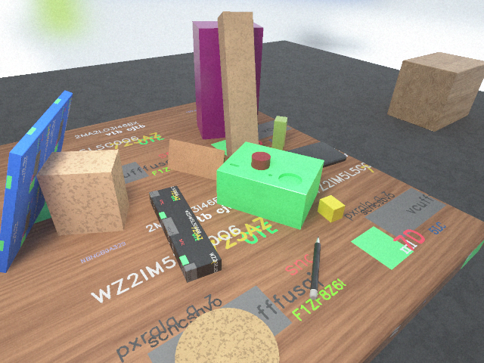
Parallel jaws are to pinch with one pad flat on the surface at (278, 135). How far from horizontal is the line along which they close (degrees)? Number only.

0

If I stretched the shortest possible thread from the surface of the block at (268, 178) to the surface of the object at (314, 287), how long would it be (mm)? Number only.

26

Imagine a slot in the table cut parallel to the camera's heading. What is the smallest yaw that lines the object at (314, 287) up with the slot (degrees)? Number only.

13

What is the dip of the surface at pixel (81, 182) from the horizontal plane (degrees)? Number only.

90

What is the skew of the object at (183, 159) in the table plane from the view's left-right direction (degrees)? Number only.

21

